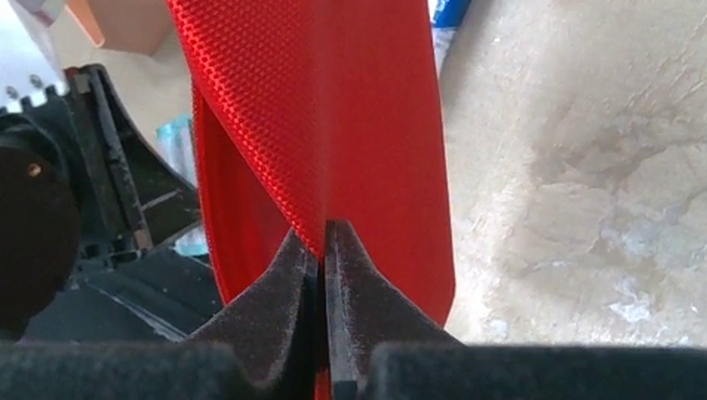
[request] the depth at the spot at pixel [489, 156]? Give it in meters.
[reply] about 0.313 m
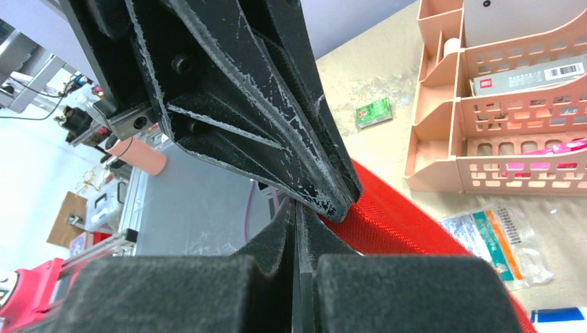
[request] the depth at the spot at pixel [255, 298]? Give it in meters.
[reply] about 0.039 m
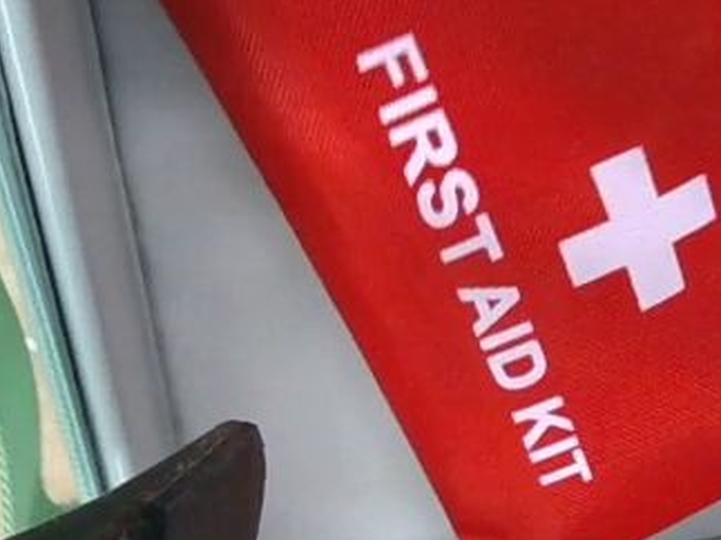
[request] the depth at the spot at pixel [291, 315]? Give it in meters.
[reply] about 0.241 m
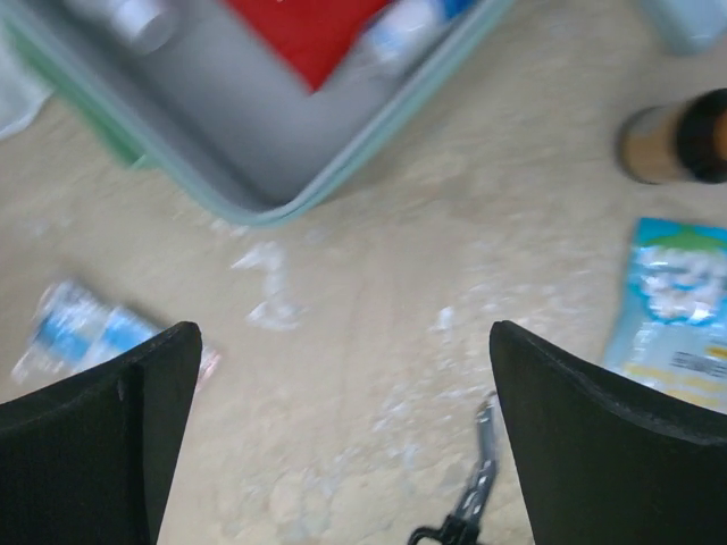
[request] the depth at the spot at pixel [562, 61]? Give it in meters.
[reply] about 0.295 m
